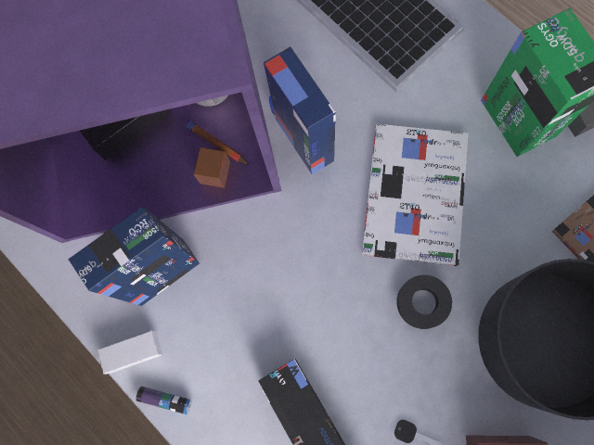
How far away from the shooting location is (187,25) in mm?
501

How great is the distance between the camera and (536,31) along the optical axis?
2.092ft

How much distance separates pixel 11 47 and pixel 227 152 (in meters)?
0.326

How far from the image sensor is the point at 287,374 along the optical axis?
2.314ft

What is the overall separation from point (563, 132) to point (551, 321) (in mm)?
250

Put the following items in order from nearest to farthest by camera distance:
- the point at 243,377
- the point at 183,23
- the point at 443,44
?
1. the point at 183,23
2. the point at 243,377
3. the point at 443,44

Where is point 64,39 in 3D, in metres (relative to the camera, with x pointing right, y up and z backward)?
(-0.195, 0.154, -0.504)

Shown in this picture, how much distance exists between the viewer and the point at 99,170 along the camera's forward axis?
31.62 inches

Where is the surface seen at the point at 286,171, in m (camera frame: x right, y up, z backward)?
(-0.014, 0.069, -0.800)

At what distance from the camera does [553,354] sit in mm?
726

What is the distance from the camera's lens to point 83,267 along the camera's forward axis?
0.604 m

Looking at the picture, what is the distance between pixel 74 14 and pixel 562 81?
479 mm

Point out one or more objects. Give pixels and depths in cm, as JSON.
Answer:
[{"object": "block", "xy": [212, 167], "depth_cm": 75.2}, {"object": "box", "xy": [129, 352], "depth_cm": 73.5}, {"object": "battery", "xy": [163, 400], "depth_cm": 72.4}]

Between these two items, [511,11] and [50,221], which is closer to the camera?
[50,221]

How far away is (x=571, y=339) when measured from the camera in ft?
2.393

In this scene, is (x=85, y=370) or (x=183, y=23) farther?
(x=85, y=370)

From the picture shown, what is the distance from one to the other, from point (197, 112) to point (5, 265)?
0.662 meters

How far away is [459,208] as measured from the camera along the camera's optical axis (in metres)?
0.766
